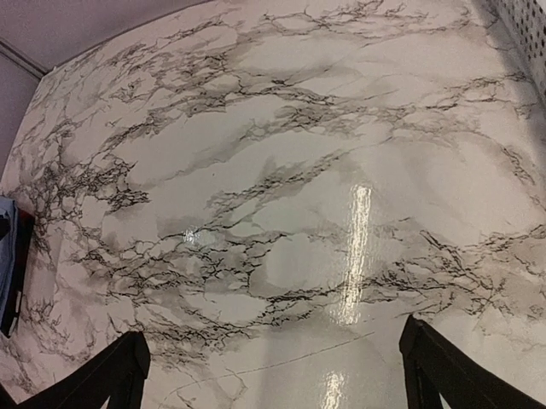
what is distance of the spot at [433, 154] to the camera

Close to 0.205 metres.

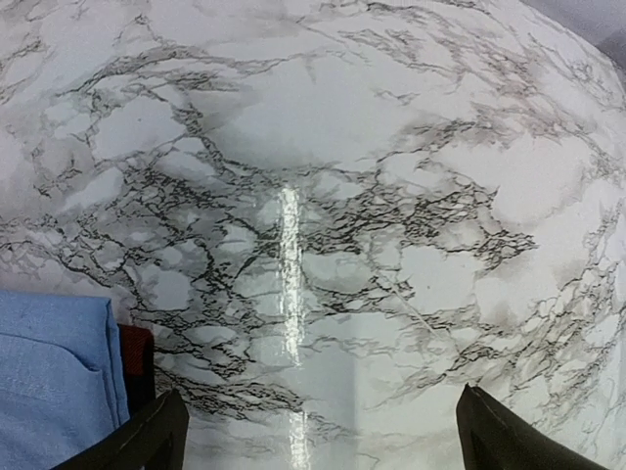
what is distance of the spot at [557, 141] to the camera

Close to 0.250 metres.

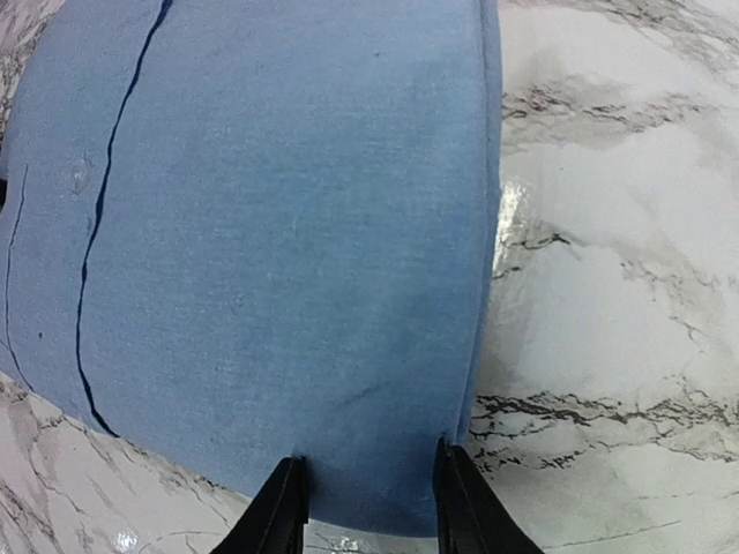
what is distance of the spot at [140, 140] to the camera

Close to 0.142 metres.

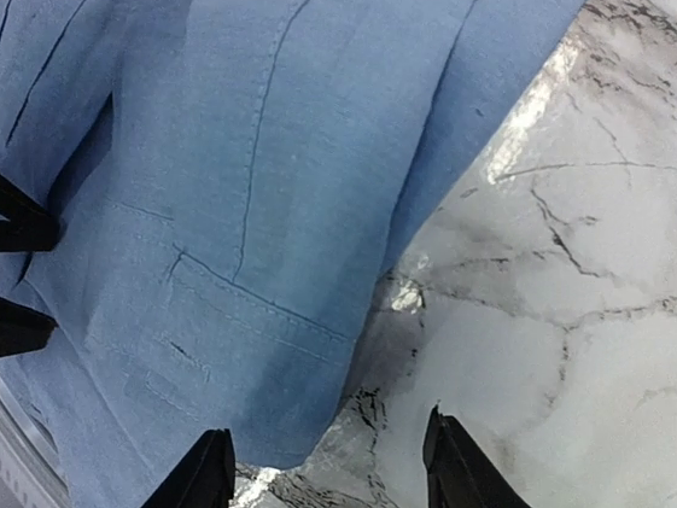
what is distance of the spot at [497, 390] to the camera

Close to 0.103 metres.

